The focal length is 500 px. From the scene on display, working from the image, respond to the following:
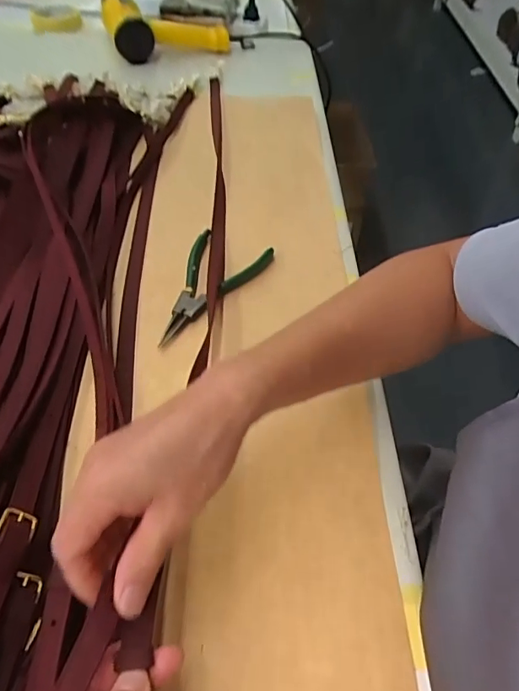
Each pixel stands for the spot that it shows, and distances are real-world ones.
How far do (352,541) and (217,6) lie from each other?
1127 millimetres

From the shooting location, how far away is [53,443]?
381 mm

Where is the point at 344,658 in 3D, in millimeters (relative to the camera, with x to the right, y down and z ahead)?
(53, 194, 307)

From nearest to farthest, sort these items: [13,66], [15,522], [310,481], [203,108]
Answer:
[15,522]
[310,481]
[203,108]
[13,66]

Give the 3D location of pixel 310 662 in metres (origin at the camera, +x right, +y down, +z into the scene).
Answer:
(0.031, 0.197, 0.307)

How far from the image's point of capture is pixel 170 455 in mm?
260

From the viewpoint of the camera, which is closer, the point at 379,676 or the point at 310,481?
the point at 379,676

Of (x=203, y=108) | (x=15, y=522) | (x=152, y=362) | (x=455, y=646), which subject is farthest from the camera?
(x=203, y=108)

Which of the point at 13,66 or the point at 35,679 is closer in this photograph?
the point at 35,679

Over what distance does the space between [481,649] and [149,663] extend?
6.49 inches

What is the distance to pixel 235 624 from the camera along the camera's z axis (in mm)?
318

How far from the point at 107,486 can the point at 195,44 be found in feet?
3.264

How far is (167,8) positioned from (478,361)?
948 mm

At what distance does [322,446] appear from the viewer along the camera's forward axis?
1.273ft

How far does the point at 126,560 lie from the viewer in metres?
0.262

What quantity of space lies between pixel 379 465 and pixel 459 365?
0.582 feet

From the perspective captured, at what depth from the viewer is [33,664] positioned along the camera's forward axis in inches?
11.05

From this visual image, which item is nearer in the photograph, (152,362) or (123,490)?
(123,490)

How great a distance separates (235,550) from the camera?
349 millimetres

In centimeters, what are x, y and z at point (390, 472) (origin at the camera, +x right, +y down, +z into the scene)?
(9.9, 9.6, 37.7)

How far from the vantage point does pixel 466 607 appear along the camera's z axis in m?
0.247

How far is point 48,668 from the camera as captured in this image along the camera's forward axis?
10.85 inches

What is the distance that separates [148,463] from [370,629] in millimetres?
186
